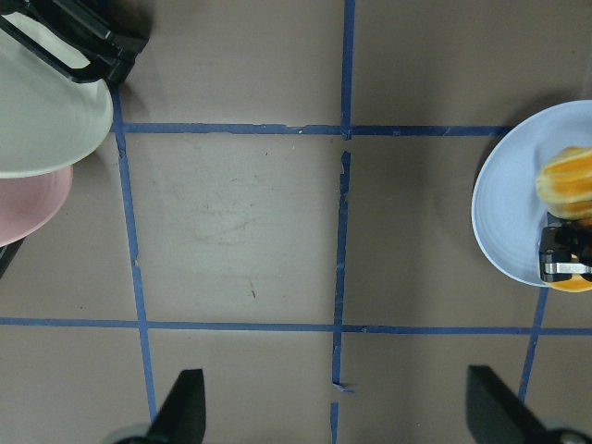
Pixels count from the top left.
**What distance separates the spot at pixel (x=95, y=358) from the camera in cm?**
55.2 centimetres.

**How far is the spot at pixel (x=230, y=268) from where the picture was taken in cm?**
50.7 centimetres.

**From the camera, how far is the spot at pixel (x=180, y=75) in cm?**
43.7 centimetres.

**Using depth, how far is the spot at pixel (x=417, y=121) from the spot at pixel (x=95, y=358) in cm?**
48.8 centimetres.

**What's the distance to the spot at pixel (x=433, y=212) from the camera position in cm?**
47.9 centimetres.

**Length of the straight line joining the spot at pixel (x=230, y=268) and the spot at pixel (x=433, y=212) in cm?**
24.1 centimetres.

